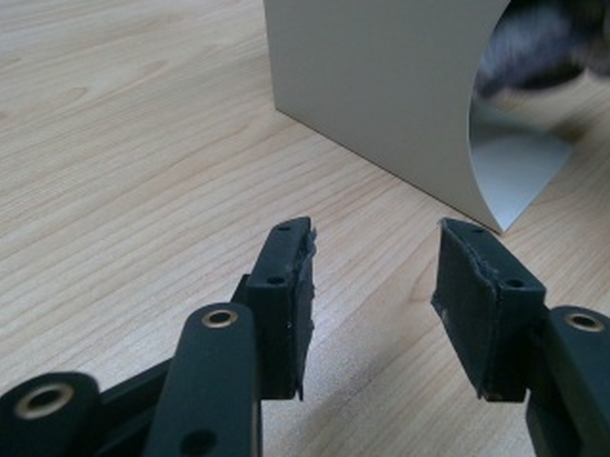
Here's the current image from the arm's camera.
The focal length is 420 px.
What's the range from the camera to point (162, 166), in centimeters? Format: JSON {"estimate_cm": 20.0}
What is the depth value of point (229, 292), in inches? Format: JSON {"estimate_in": 6.0}
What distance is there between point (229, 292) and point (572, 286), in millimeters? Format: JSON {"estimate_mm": 127}
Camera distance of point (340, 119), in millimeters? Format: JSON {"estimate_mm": 198}
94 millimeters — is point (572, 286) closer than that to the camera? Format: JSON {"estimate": false}
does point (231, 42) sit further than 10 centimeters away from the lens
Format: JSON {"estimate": true}
